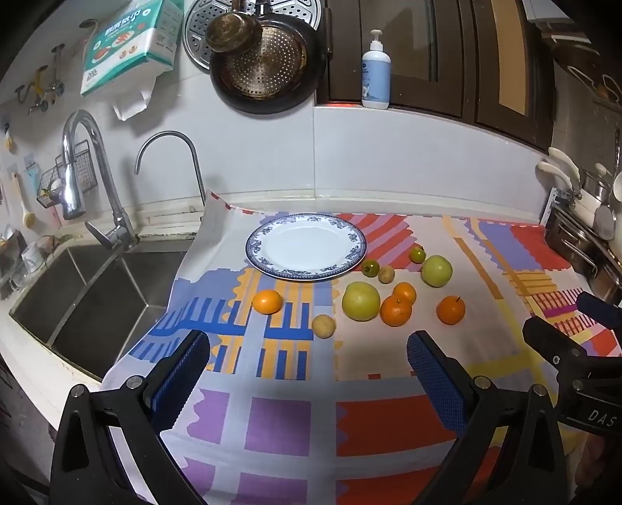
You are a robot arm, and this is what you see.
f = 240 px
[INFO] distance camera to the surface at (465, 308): 30.3 cm
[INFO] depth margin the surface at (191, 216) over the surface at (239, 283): 18.5 cm
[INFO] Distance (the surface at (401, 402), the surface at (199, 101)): 62.3 cm
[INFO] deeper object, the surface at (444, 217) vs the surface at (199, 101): The surface at (444, 217)
